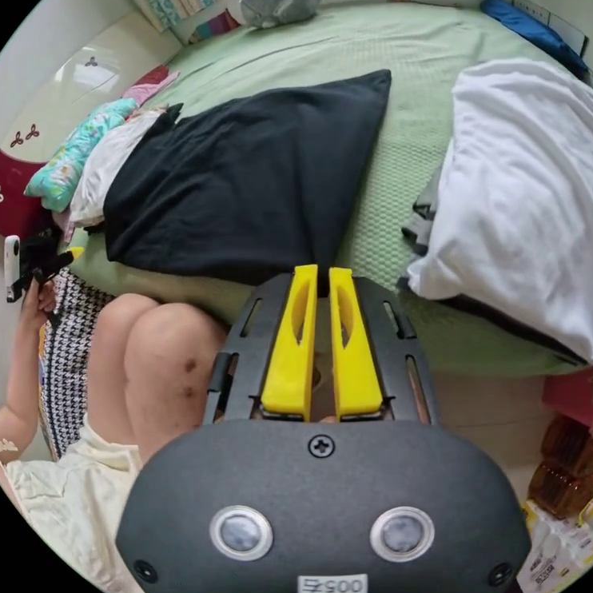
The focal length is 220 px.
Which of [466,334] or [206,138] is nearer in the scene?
[466,334]

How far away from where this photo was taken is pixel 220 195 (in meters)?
0.313

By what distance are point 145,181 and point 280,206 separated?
392 mm

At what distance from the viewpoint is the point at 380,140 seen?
0.229m

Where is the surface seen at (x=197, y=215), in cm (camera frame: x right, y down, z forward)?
(-15.8, -12.2, 32.0)

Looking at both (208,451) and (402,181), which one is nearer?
(208,451)

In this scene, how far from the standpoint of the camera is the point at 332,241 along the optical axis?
0.736ft

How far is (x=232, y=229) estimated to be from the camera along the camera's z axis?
0.933 feet

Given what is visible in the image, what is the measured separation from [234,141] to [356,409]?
0.437 metres

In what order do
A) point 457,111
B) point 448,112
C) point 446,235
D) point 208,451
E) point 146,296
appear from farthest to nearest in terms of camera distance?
point 146,296, point 448,112, point 457,111, point 446,235, point 208,451

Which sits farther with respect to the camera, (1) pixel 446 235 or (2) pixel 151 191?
(2) pixel 151 191

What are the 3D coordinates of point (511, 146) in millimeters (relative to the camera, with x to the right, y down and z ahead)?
(195, -136, 110)

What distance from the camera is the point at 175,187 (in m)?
0.375

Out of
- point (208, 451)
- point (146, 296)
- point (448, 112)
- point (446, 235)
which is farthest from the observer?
point (146, 296)

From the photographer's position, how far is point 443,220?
127mm

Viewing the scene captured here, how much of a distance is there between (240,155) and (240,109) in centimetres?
15.9

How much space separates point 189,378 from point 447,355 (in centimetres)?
30.9

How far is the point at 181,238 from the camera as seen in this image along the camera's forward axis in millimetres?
322

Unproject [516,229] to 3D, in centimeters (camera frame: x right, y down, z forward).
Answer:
(16.1, -4.6, 10.6)

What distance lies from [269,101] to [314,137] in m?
0.185

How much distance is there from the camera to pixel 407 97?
0.741 ft

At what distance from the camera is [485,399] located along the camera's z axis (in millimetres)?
483

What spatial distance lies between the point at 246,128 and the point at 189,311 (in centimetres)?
33.0
